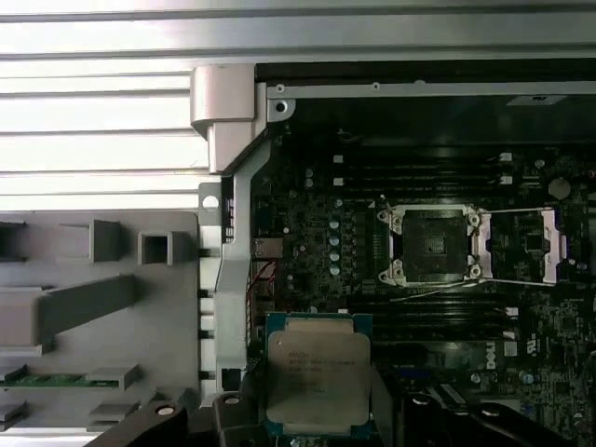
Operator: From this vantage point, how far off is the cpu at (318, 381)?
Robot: 151 millimetres.
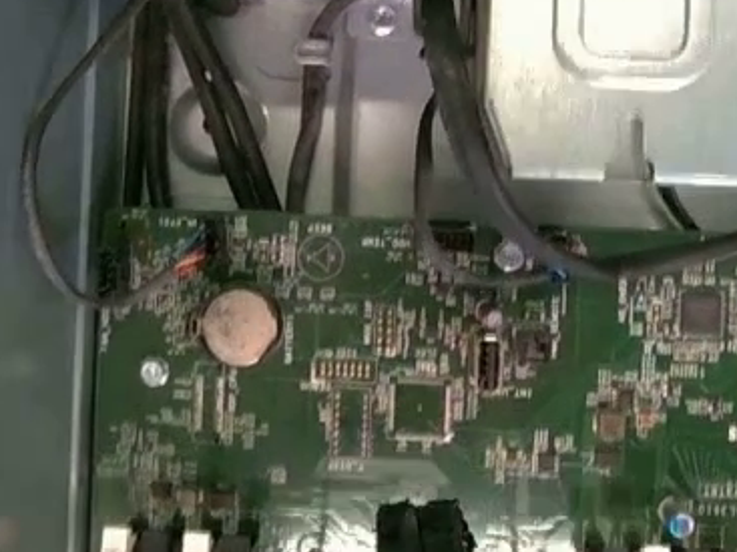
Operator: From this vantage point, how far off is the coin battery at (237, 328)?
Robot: 212 millimetres.
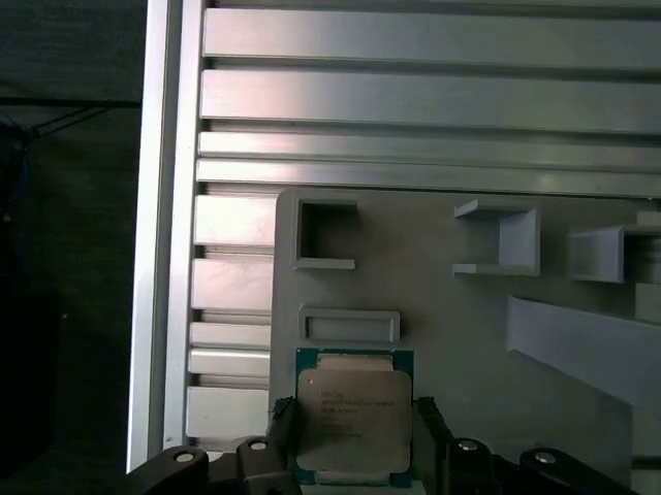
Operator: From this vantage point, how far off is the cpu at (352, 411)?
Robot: 151 millimetres.
